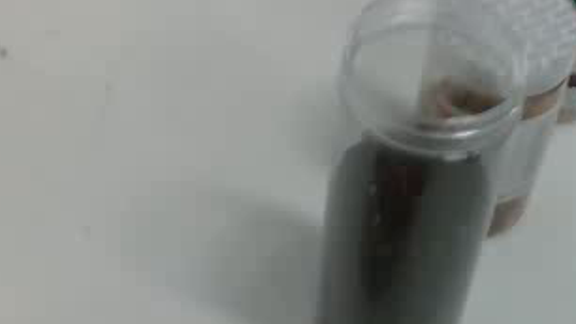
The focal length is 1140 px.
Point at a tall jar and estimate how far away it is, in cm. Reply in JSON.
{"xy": [400, 104], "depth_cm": 37.5}
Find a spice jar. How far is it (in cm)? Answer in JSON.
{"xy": [541, 16], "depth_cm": 47.4}
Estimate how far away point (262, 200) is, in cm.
54.6
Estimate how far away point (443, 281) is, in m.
0.438
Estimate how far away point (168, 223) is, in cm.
53.2
